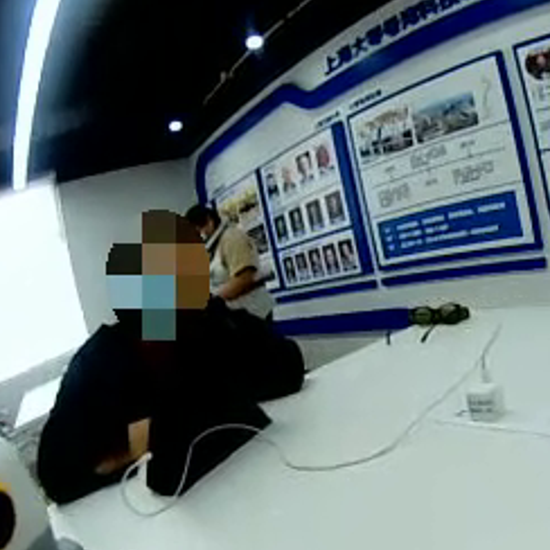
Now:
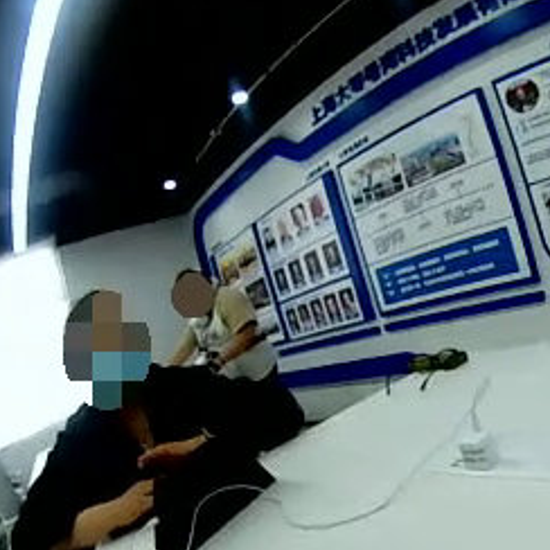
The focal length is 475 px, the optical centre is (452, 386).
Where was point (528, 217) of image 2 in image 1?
[536, 183]
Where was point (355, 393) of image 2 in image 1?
[351, 343]
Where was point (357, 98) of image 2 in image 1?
[373, 50]
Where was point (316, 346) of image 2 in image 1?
[312, 295]
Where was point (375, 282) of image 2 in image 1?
[376, 236]
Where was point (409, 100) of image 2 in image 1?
[426, 57]
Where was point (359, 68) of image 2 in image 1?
[378, 21]
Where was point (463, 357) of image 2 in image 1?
[465, 313]
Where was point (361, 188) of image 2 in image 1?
[370, 140]
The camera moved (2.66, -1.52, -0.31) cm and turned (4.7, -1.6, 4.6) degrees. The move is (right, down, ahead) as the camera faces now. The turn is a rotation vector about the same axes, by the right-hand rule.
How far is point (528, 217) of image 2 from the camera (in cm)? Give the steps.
Match in image 1: (536, 183)
Lens distortion: too large to triangulate
Depth by eye ~ 223.5 cm
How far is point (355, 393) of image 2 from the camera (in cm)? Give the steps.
Match in image 1: (351, 343)
Lens distortion: small
Without the rotation = (351, 343) rotated by (-4.7, 1.6, -4.6) degrees = (364, 390)
Disparity in x = 364 - 355 = 9 px, too small to triangulate
Depth by eye ~ 360.6 cm
